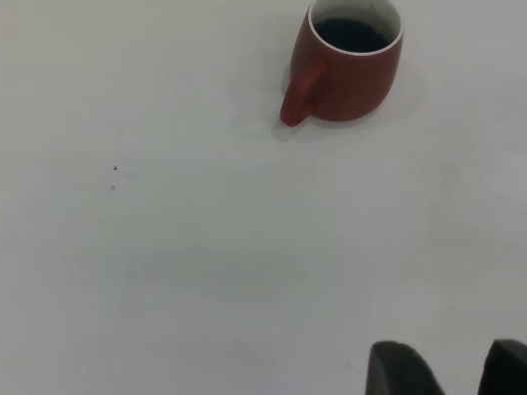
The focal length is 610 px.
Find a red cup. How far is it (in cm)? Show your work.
Pixel: (346, 63)
Edge pixels: (292, 53), (395, 75)
Span in pixels = √((395 − 292)² + (75 − 53)²) = 105 px
Real span ≈ 9.1 cm
Depth = focal length × real span / span in pixels = 610 × 9.1 / 105 = 52.9 cm
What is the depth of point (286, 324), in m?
0.477
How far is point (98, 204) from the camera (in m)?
0.523
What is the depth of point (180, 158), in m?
0.544
